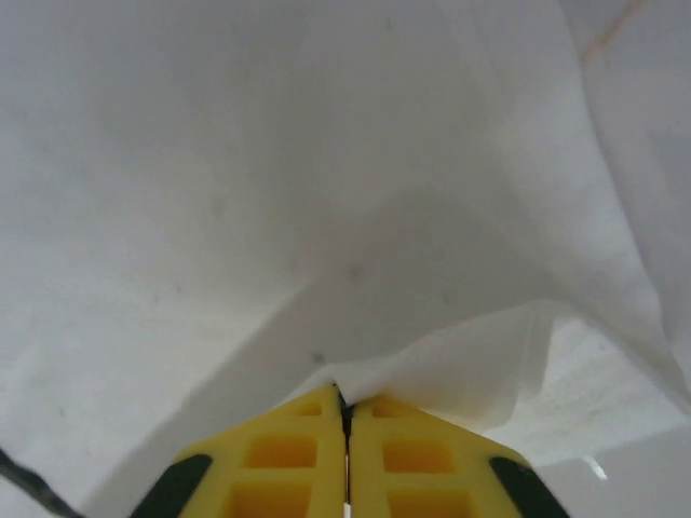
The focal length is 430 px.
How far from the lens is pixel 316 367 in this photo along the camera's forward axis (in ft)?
0.39

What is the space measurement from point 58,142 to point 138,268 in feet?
0.11

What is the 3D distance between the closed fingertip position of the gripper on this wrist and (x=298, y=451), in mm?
24

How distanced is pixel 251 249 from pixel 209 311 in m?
0.02

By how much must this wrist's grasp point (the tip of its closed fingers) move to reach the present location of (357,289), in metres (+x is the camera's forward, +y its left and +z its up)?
(0.014, -0.002, 0.026)

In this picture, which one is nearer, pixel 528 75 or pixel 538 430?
pixel 528 75

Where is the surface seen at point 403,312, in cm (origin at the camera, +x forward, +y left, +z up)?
(11.0, -1.6, -1.4)

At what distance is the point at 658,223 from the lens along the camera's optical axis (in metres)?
0.10

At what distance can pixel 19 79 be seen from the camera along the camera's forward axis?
0.09 meters

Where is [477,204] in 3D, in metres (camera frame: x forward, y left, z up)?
(0.097, -0.031, 0.013)

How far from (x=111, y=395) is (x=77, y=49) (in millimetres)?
95

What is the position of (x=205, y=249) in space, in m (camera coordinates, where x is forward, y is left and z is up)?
(0.105, 0.034, 0.002)

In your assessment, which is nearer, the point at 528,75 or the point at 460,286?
the point at 528,75

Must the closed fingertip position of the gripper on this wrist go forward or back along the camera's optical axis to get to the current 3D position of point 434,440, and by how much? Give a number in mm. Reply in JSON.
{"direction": "back", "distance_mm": 25}

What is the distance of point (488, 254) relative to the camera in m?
0.10

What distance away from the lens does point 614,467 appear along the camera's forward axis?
13.1cm

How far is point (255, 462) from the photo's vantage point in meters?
0.07

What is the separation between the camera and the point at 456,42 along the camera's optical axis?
0.08 metres

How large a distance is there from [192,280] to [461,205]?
0.07 m

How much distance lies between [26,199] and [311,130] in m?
0.07

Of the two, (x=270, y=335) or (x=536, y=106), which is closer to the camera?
(x=536, y=106)

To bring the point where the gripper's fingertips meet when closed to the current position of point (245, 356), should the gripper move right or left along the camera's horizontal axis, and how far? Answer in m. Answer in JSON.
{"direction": "left", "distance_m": 0.029}

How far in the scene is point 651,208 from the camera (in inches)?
3.78

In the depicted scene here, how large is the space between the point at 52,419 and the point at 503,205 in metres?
0.15

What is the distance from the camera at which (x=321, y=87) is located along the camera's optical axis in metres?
0.09
